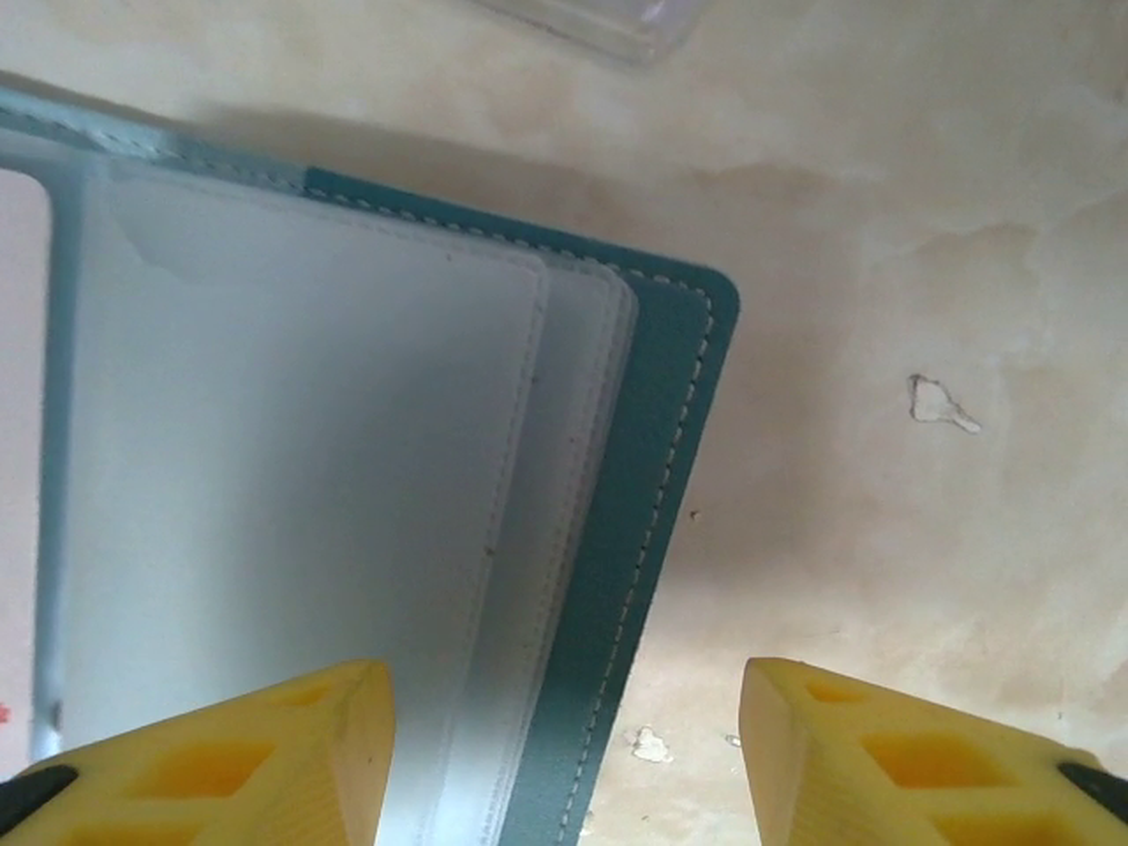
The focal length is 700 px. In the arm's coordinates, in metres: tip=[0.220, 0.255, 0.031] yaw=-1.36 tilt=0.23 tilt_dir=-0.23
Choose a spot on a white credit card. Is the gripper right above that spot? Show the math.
White credit card: pixel (25, 207)
Going straight down, the gripper lands at: (555, 621)
Gap right in the picture ≈ -0.064 m
Gap up in the picture ≈ 0.064 m
Picture right, in the arm's axes = (cos(yaw), sin(yaw)) = (cos(-1.36), sin(-1.36)) = (0.209, -0.978)
Picture up, in the arm's axes = (-sin(yaw), cos(yaw)) = (0.978, 0.209)
Move = gap right · picture right + gap up · picture up = -0.064 · (0.209, -0.978) + 0.064 · (0.978, 0.209) = (0.049, 0.076) m
Target = tip + move = (0.220, 0.255) + (0.049, 0.076) = (0.269, 0.331) m
Distance to move = √(0.049² + 0.076²) = 0.090 m
Lined up (within 0.02 m)? 0.090 ≥ 0.02, so no
